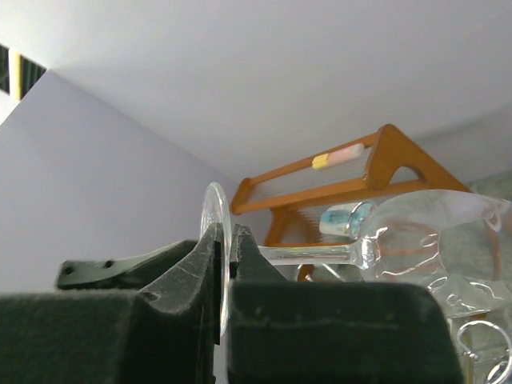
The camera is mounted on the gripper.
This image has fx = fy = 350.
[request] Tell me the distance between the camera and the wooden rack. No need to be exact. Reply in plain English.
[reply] The camera is 0.66 meters from the wooden rack.
